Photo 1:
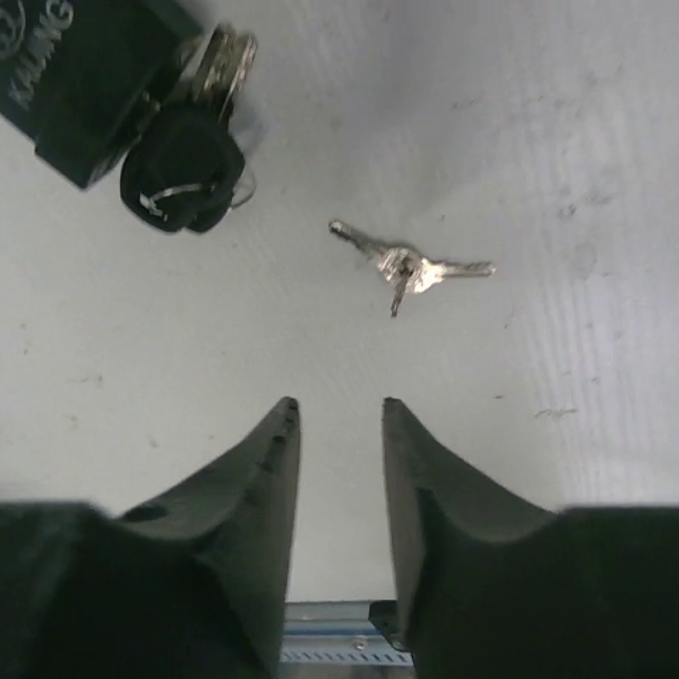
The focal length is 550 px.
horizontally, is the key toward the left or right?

left

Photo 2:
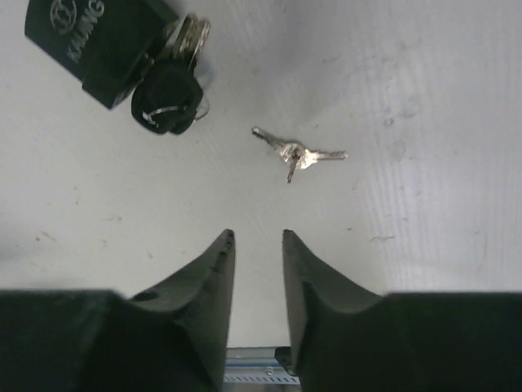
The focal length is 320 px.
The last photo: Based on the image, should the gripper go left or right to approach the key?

left

